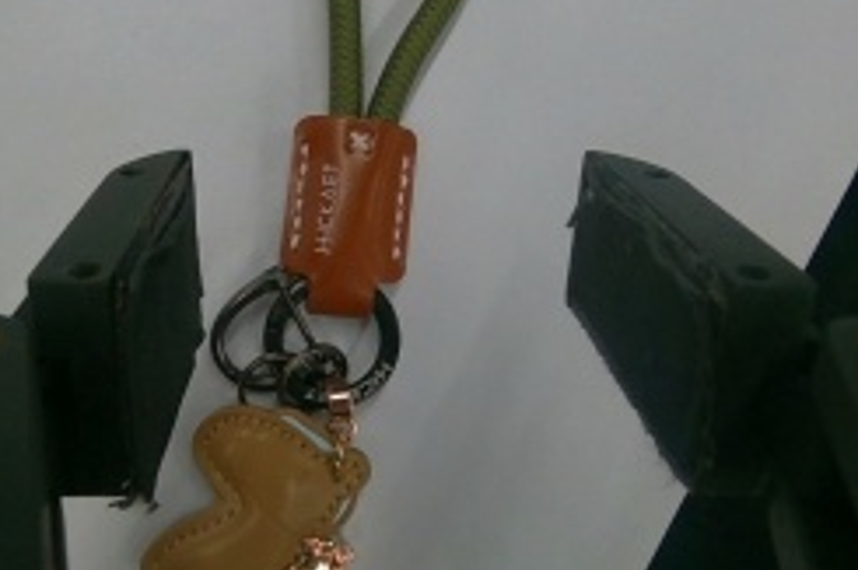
Facing the lens head-on, would the keychain be off to your left or right?
=> Right.
When a scanner sweeps this picture from top to bottom, does it reach the tag at pixel (x=351, y=169) earlier than the keychain?
=> Yes.
Scanning upward from the bottom edge of the image, which of the keychain or the tag at pixel (x=351, y=169) do you hit last?
=> The tag.
